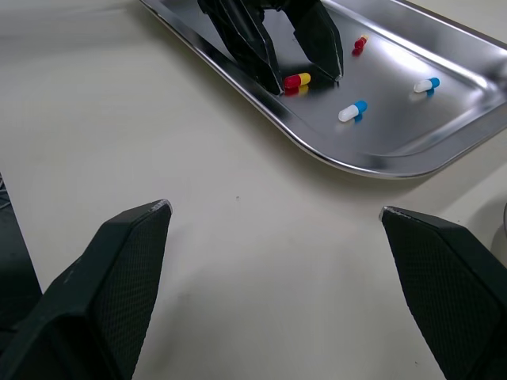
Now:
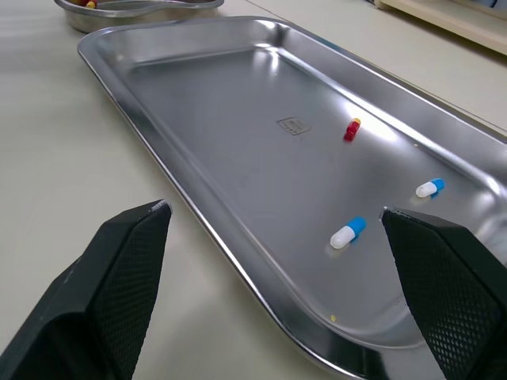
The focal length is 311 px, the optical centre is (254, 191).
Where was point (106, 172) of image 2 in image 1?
[157, 75]
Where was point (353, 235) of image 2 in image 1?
[357, 112]
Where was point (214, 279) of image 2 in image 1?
[249, 139]
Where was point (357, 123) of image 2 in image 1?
[364, 39]
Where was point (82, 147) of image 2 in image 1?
[135, 59]
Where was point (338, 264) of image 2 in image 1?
[345, 132]
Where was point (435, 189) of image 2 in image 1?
[431, 85]
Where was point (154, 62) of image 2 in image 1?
out of view
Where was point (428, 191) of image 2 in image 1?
[425, 87]
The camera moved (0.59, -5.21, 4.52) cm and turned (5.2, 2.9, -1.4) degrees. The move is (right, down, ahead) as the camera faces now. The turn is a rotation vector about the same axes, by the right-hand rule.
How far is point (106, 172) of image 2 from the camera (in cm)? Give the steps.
Match in image 1: (157, 75)
Lens distortion: small
Corrected for the turn = (157, 75) rotated by (-5.2, -2.9, 1.4) degrees = (145, 102)
Disparity in y = 102 − 172 = -70 px
Pixels from centre = 102 − 191 = -89 px
Depth = (focal length × move down − pixels from centre × move ahead) ÷ disparity = (311 × (-5.21) − (-89) × 4.52) ÷ (-70) = (-1620.31 − (-402.28)) ÷ (-70) = -1218.03 ÷ (-70) = 17.4 cm
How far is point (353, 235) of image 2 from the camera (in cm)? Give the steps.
Match in image 1: (357, 112)
Lens distortion: small
Corrected for the turn = (357, 112) rotated by (-5.2, -2.9, 1.4) degrees = (340, 145)
Disparity in y = 145 − 235 = -90 px
Pixels from centre = 145 − 191 = -46 px
Depth = (focal length × move down − pixels from centre × move ahead) ÷ disparity = (311 × (-5.21) − (-46) × 4.52) ÷ (-90) = (-1620.31 − (-207.92)) ÷ (-90) = -1412.39 ÷ (-90) = 15.7 cm
